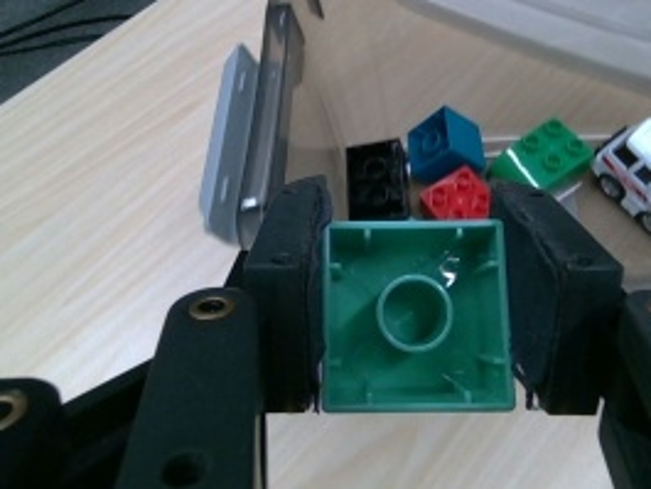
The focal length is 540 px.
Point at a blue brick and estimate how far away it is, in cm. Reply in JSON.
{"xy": [450, 141], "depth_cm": 28.8}
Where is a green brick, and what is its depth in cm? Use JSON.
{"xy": [421, 315], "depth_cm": 9.3}
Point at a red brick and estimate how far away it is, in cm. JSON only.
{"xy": [455, 195], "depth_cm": 28.5}
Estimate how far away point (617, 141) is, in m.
0.28
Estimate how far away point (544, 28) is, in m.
0.35
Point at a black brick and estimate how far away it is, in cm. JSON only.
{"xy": [379, 178], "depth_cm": 29.2}
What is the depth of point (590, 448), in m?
0.24
